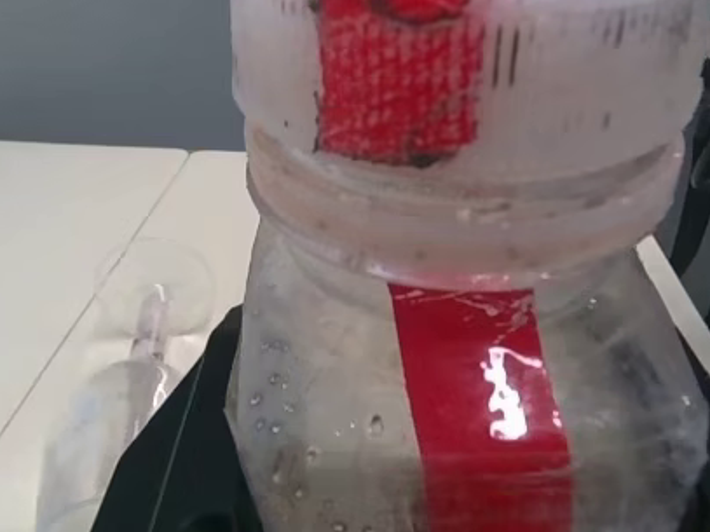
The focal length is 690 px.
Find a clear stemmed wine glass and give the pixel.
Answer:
(121, 410)

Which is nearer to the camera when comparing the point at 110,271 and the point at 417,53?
the point at 417,53

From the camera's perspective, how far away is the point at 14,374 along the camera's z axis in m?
0.369

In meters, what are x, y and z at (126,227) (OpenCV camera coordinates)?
(-0.163, -0.027, 0.496)

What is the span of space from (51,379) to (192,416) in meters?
0.333

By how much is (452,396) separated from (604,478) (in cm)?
1.4

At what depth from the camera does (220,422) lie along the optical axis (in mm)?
67

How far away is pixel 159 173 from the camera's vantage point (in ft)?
1.894

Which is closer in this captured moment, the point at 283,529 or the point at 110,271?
the point at 283,529

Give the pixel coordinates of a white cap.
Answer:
(477, 2)

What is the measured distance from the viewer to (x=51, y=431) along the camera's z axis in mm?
336

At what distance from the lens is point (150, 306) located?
0.406 m

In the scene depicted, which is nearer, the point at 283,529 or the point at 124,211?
the point at 283,529

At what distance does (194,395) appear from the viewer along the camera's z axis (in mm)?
70

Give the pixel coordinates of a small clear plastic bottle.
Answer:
(470,400)

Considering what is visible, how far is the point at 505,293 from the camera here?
0.197 feet

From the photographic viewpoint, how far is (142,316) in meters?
0.395

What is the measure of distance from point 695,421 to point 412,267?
0.096ft

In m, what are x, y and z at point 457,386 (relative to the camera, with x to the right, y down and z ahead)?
(0.009, 0.010, 0.058)

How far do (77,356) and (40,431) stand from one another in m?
0.051
